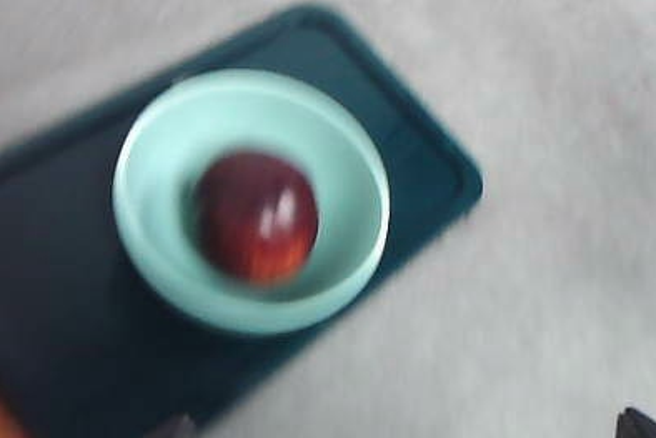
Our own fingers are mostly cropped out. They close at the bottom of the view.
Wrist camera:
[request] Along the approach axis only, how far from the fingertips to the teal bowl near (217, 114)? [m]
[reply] Something like 0.269 metres.
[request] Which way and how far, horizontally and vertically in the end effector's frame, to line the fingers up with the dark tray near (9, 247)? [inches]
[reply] It's 7.3 inches to the left and 1.9 inches down in the gripper's frame.
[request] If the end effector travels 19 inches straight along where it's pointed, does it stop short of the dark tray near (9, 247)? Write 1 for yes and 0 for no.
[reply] 0
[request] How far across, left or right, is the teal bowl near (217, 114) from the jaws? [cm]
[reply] Close to 9.6 centimetres to the left.
